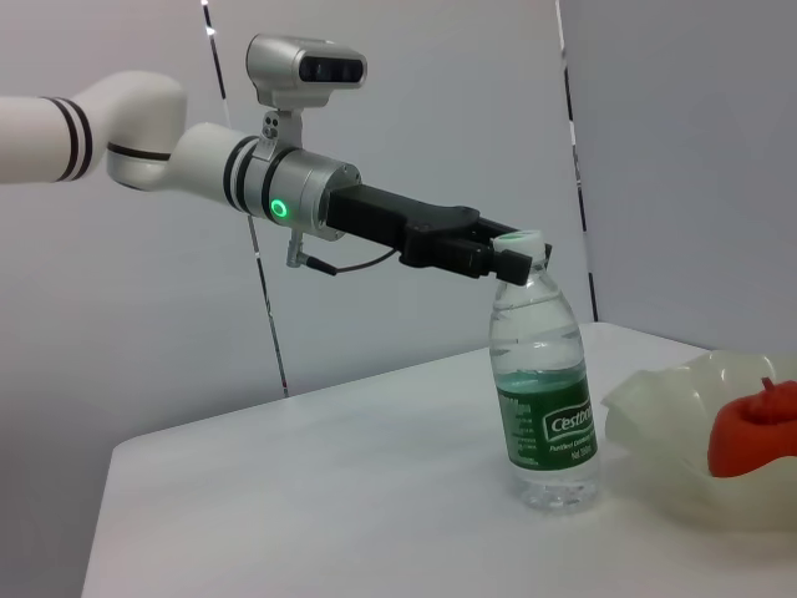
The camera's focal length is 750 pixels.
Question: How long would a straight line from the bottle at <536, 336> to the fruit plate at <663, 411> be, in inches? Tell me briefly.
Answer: About 5.5 in apart.

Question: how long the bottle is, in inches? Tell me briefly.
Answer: Best guess, 7.3 in.

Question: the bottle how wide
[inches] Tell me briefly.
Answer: 2.4 in, roughly.

